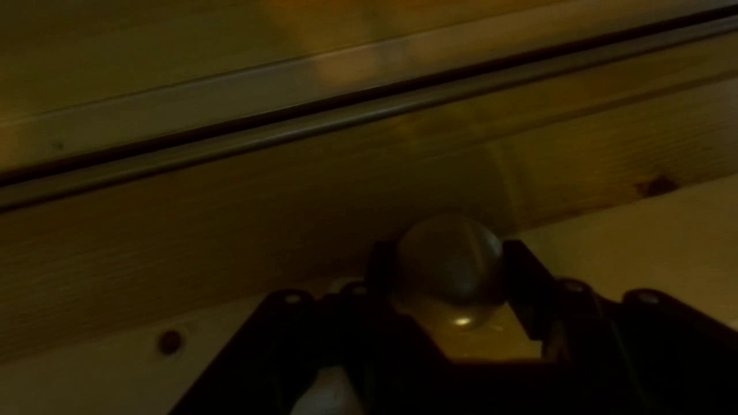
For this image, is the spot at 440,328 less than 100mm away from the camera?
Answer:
nope
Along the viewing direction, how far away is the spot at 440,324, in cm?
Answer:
Maybe 15.3cm.
